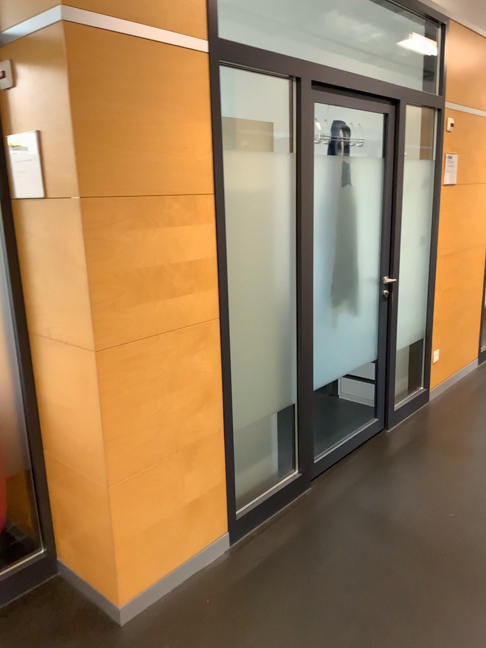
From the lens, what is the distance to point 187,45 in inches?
75.0

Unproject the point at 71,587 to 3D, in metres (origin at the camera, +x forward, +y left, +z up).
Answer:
(2.22, 0.71, -1.11)

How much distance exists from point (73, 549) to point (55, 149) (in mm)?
1531

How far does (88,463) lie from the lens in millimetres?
1900

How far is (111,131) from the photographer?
5.67 feet

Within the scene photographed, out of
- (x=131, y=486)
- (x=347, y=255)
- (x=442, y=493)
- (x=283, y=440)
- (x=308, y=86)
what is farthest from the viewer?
(x=283, y=440)

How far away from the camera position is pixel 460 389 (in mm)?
4258

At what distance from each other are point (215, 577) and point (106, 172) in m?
1.69

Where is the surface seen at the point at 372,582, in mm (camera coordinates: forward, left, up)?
(2203, -533, -1087)

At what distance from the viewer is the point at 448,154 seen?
3.74 meters

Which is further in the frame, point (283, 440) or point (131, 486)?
point (283, 440)

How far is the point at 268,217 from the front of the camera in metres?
2.50

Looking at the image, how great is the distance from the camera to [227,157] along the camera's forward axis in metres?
2.38

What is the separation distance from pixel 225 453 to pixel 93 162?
135 centimetres

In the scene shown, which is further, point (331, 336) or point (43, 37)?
point (331, 336)

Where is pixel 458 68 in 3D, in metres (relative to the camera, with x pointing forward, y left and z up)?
(3.71, -1.49, 1.71)

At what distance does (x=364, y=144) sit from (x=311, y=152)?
1.71 m

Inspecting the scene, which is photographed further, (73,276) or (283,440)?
(283,440)

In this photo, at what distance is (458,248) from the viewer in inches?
154

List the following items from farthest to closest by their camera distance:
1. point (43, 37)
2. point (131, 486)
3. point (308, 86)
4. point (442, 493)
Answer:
point (442, 493) > point (308, 86) > point (131, 486) > point (43, 37)

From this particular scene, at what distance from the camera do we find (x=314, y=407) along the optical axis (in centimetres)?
391

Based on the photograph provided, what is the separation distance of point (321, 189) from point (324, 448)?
1.54 meters

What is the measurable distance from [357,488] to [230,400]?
98 centimetres
